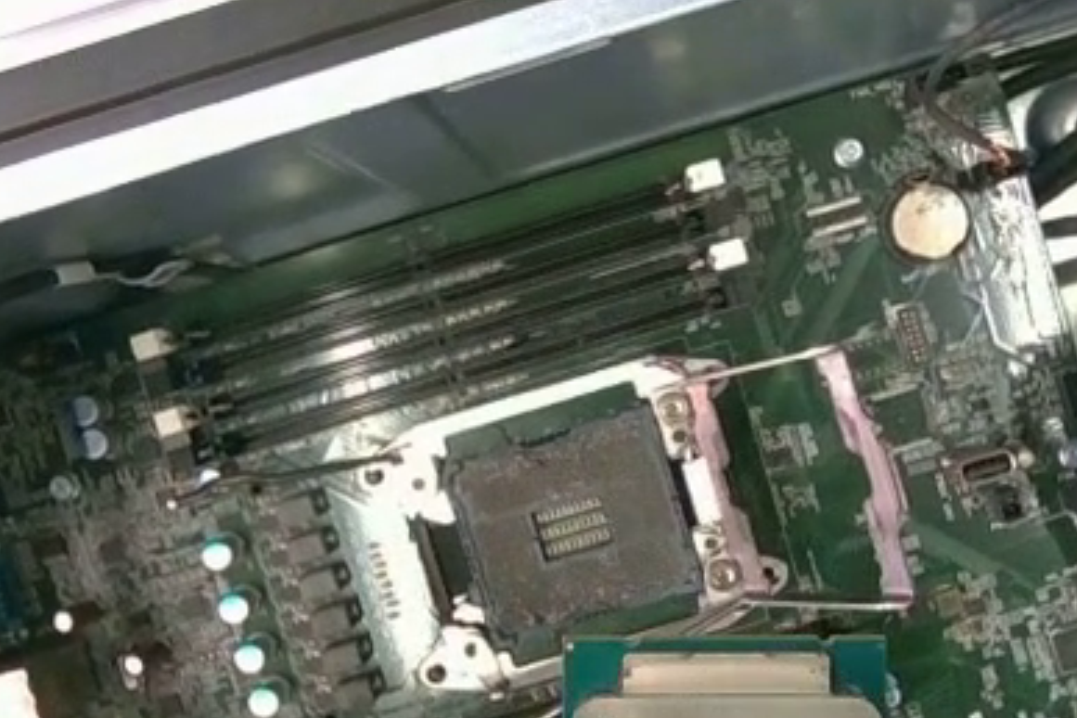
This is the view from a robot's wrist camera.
Input: At which pixel can you see the green motherboard, and how far away, in mm?
Output: 1039,613, 301mm
